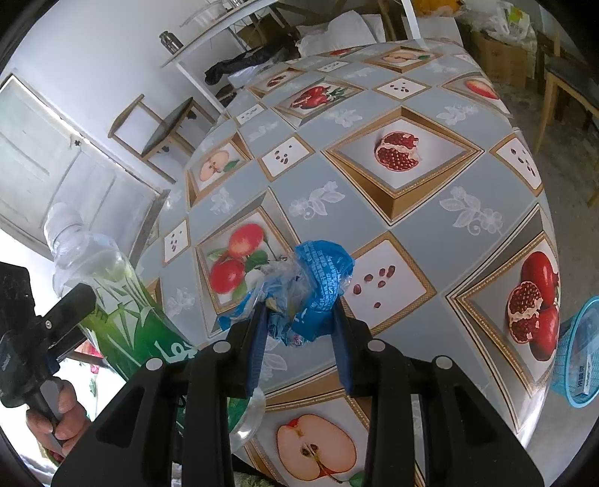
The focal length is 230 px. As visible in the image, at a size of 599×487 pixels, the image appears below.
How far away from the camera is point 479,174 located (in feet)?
0.51

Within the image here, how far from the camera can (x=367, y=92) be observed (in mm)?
281

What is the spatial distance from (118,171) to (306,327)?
6.485ft

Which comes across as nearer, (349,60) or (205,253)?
(205,253)

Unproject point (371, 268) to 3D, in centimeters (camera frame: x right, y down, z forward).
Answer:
(6.0, 1.7, 17.6)

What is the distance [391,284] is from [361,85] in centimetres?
32.1

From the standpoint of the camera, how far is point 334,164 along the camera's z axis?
24.2 cm

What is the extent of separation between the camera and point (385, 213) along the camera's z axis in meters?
0.19

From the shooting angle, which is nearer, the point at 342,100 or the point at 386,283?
the point at 386,283

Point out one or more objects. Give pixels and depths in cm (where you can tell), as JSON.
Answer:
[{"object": "blue mesh basket", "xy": [578, 355]}, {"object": "crumpled blue plastic wrapper", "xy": [318, 284], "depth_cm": 10.0}, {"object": "table", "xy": [412, 225], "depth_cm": 17.4}]

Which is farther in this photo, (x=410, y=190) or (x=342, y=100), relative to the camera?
(x=342, y=100)

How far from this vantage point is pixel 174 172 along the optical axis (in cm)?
138.6

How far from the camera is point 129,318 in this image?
109 mm

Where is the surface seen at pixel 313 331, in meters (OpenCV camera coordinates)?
(0.008, 0.039, 0.102)

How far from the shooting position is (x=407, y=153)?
0.20 m

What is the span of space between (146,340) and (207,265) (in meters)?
0.16

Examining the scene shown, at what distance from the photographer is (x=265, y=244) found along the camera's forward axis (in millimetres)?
236

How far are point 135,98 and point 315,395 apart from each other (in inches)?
73.45
